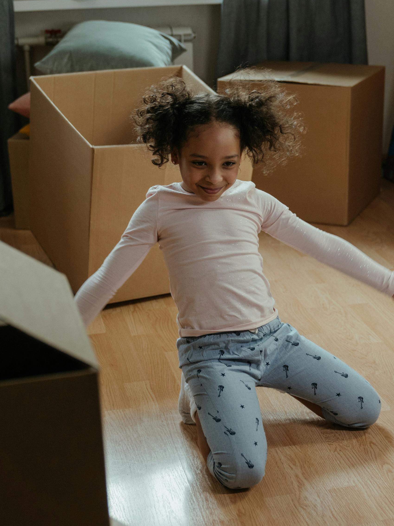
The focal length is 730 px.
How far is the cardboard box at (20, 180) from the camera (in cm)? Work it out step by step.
Endpoints: (18, 132), (18, 228)
Real size ≈ 31.1 cm
Size in the image = 228 - 132 = 96 px
Depth = focal length · real size / size in the image = 730 · 31.1 / 96 = 236.5 cm
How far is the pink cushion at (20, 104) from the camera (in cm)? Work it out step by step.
Endpoints: (29, 91), (29, 117)
Real size ≈ 8.6 cm
Size in the image = 117 - 91 = 26 px
Depth = focal length · real size / size in the image = 730 · 8.6 / 26 = 241.5 cm
